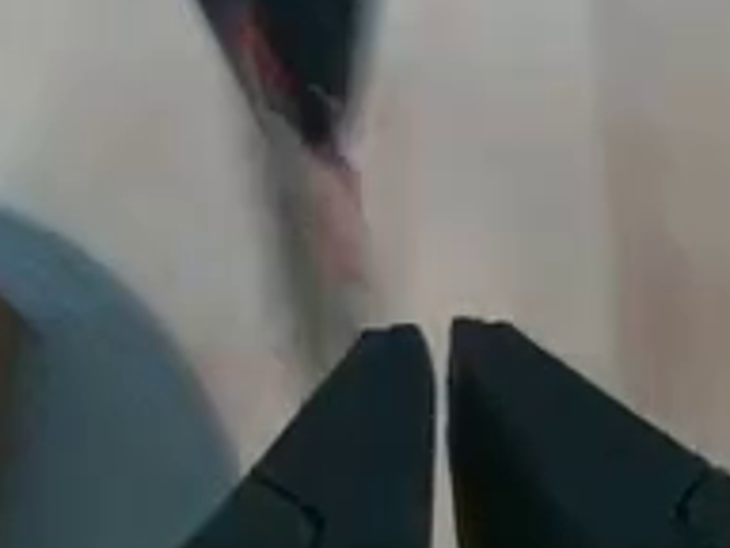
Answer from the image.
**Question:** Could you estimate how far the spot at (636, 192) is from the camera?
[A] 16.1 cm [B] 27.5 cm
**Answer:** [B] 27.5 cm

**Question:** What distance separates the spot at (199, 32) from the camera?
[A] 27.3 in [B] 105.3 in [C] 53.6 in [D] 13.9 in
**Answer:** [D] 13.9 in

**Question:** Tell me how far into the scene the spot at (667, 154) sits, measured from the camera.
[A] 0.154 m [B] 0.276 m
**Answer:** [B] 0.276 m

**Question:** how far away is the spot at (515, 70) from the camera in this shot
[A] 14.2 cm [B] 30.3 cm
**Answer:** [B] 30.3 cm

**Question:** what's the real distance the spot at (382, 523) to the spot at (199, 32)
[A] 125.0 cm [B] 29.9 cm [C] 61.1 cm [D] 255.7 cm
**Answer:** [B] 29.9 cm

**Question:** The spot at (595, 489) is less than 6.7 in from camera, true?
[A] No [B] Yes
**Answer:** [B] Yes

